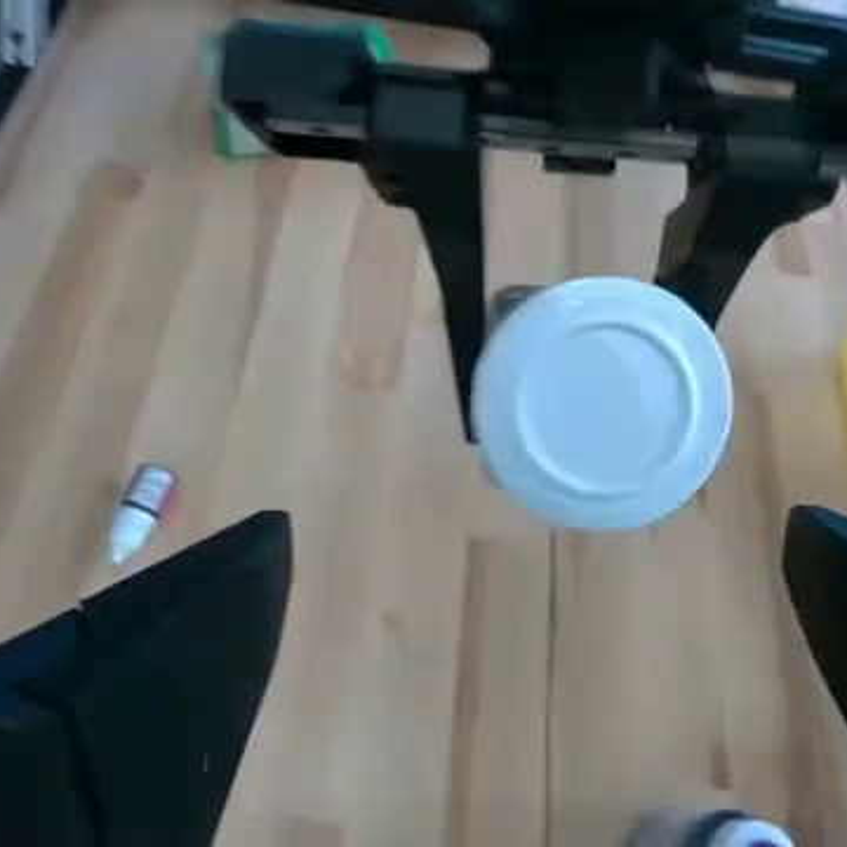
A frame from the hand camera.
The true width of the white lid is 0.044 m.
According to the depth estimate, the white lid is 0.130 m from the camera.
